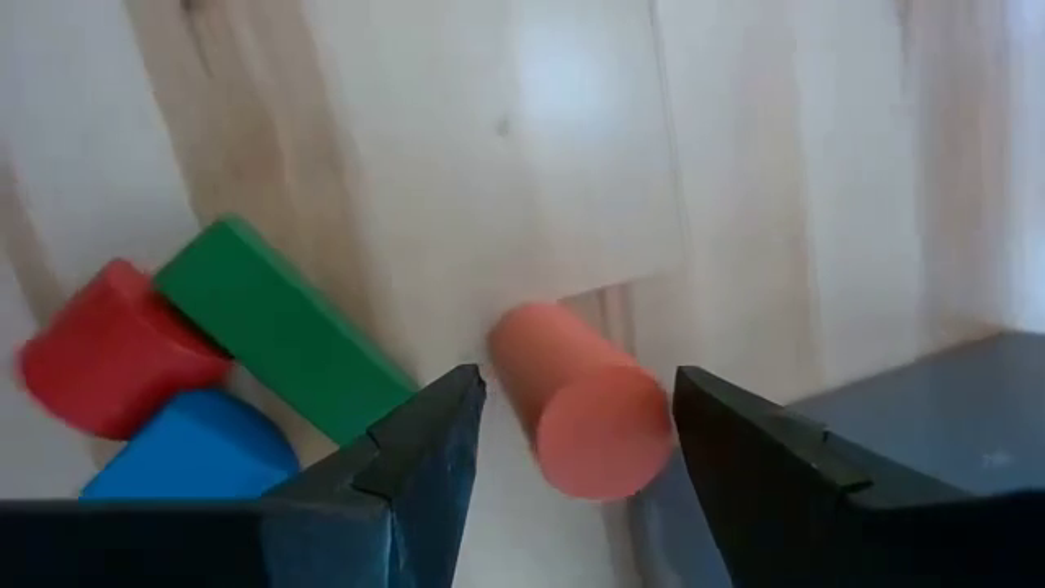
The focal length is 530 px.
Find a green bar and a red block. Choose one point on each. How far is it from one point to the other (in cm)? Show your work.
Green bar: at (278, 335), depth ≈ 13.1 cm
Red block: at (98, 351), depth ≈ 11.8 cm
Gap in the image plane ≈ 3.5 cm
Depth gap = 13.1 − 11.8 = 1.3 cm
Straight-line distance = √(gap in the image plane² + depth gap²) = √(3.5² + 1.3²) = 3.7 cm
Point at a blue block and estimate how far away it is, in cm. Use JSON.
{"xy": [180, 449], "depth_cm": 12.2}
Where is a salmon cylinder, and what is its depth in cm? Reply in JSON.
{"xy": [580, 399], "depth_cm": 10.3}
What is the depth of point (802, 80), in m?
0.166
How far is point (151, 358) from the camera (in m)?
0.122
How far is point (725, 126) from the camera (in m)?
0.163
